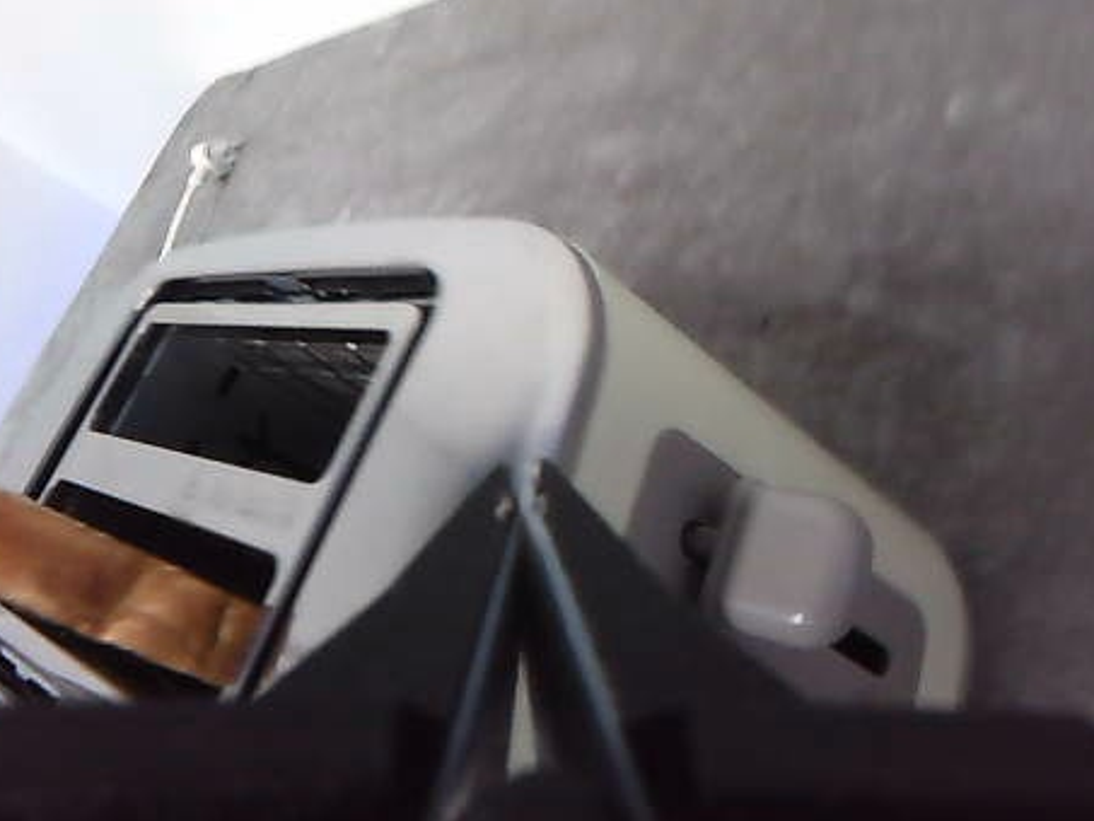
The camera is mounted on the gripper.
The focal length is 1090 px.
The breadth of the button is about 28 millimetres.
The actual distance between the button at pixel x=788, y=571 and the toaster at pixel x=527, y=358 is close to 62 millimetres.
